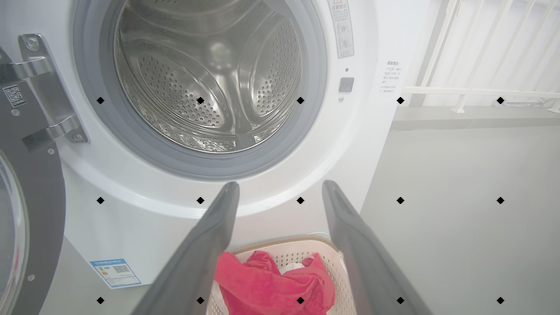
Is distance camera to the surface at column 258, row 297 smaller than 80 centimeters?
Yes.

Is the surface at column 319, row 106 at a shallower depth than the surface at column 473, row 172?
Yes.

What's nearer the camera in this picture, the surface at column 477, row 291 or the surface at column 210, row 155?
surface at column 210, row 155

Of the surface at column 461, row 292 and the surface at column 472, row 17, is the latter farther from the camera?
Yes.

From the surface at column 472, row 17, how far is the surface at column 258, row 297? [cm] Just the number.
167.8

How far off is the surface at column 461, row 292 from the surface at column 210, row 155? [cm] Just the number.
69.1

